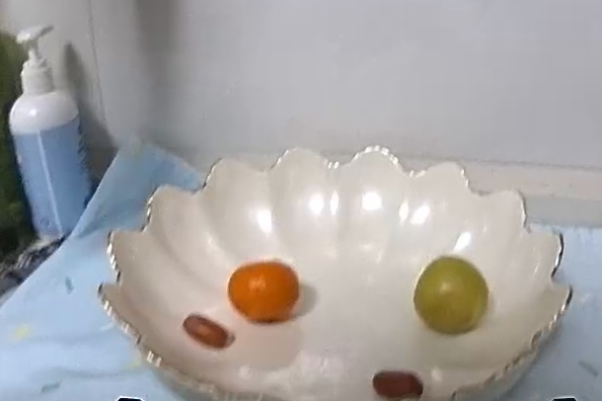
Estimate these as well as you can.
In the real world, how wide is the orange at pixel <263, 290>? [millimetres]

46

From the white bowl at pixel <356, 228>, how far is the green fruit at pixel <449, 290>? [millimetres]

126

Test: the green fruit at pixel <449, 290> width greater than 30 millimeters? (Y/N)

Y

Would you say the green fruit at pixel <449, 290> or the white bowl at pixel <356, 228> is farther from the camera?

white bowl

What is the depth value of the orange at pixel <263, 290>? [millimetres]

380

